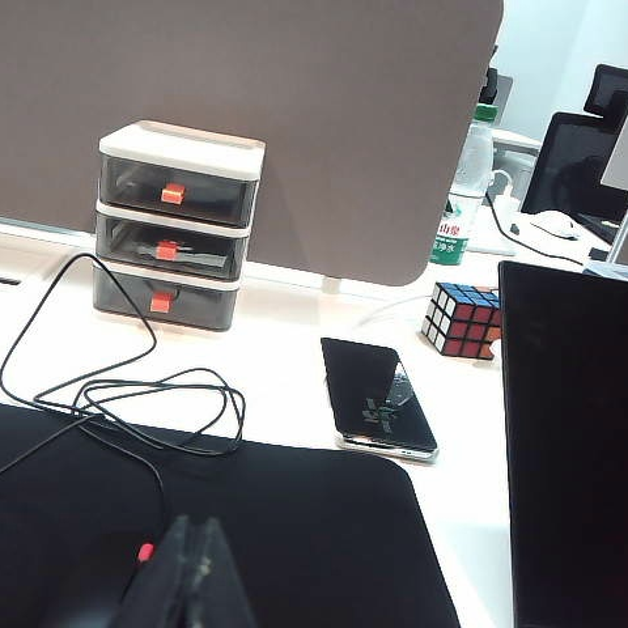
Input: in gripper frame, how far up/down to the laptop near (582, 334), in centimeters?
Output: It's 9.5 centimeters down.
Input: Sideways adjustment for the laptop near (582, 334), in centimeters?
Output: Approximately 18.0 centimeters right.
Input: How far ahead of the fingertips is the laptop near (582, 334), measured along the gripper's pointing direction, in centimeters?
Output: 20.7 centimeters or so.
